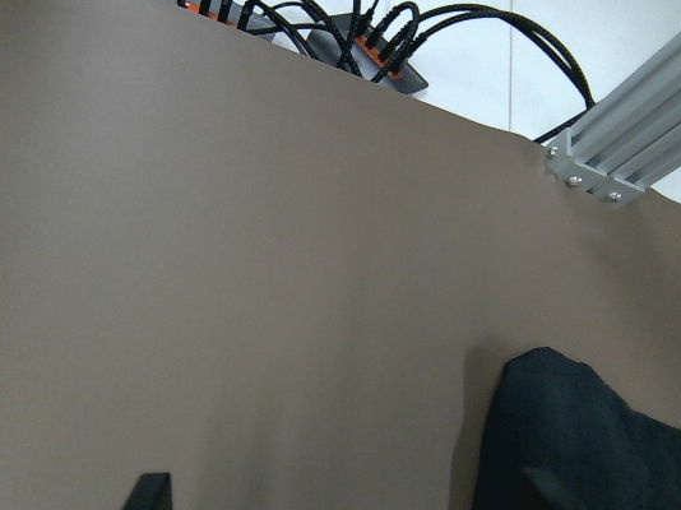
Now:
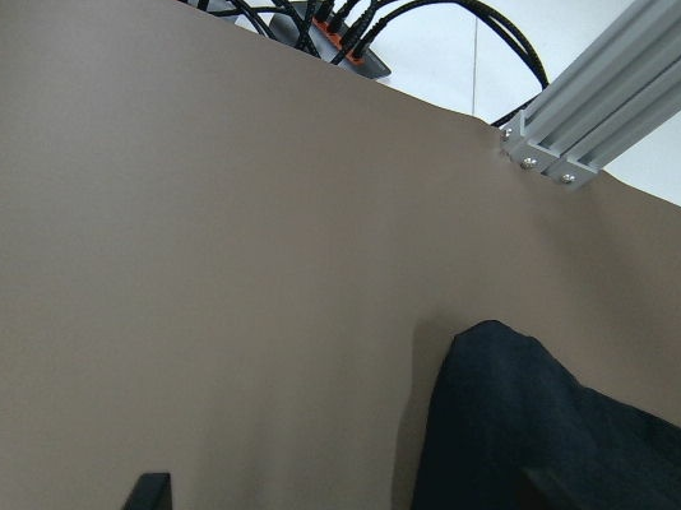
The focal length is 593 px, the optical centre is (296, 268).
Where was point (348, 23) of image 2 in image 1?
[387, 37]
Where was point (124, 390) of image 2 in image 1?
[186, 424]
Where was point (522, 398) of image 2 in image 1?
[575, 426]
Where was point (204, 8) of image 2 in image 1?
[244, 27]
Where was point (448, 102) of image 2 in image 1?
[488, 117]
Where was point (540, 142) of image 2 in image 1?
[587, 161]
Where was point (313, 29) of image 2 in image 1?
[353, 47]
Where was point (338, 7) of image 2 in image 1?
[377, 21]
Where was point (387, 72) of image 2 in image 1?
[424, 85]
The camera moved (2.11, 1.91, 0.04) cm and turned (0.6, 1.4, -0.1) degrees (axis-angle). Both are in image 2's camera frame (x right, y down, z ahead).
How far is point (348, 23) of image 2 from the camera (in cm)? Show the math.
Same point in image 1: (387, 37)
Lens distortion: small
Corrected for the turn = (387, 37) rotated by (-0.6, -1.4, 0.1) degrees = (372, 45)
Disparity in x = 372 - 348 = 24 px
Pixels from centre = 372 - 296 = 76 px
Depth = (focal length * move right - pixels from centre * move ahead) / disparity = (593 * 2.11 - 76 * 0.04) / 24 = (1251.23 - 3.04) / 24 = 1248.19 / 24 = 52.0 cm
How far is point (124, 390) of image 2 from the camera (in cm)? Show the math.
Same point in image 1: (186, 424)
Lens distortion: small
Corrected for the turn = (186, 424) rotated by (-0.6, -1.4, 0.1) degrees = (170, 431)
Disparity in x = 170 - 124 = 46 px
Pixels from centre = 170 - 296 = -126 px
Depth = (focal length * move right - pixels from centre * move ahead) / disparity = (593 * 2.11 - (-126) * 0.04) / 46 = (1251.23 - (-5.04)) / 46 = 1256.27 / 46 = 27.3 cm
